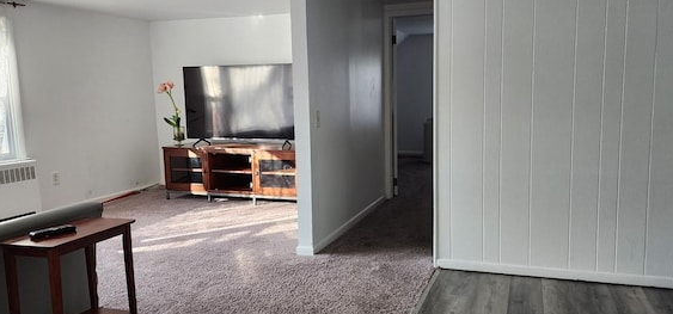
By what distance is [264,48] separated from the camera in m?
5.83

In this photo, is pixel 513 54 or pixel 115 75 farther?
pixel 115 75

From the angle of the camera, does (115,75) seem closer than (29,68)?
No

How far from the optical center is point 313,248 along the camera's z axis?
3683mm

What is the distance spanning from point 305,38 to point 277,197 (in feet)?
7.34

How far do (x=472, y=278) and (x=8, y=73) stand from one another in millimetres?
4269

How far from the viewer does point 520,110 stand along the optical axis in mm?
3101

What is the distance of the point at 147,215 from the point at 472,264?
3.12 metres

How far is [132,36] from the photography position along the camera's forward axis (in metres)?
6.10

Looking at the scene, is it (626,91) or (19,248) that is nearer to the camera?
(19,248)

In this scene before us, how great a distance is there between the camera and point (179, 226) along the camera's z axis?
456cm

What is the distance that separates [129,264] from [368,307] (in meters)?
1.20

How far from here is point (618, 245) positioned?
9.86ft

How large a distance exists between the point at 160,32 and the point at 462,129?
4.38 metres

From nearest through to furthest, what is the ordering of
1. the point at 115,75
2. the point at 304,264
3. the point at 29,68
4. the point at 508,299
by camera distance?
the point at 508,299
the point at 304,264
the point at 29,68
the point at 115,75

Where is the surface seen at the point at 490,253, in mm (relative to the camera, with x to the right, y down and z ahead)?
(946, 594, 3262)

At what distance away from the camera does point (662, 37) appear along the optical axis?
2.83 meters

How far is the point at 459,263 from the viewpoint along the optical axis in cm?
332

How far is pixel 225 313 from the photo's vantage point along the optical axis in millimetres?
2714

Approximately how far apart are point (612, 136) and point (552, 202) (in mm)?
489

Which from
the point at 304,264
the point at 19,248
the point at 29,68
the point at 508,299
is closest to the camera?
the point at 19,248

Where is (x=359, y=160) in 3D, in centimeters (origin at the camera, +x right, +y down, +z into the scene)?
(20, 3, 472)

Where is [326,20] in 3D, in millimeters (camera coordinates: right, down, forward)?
(-69, -989, 3868)
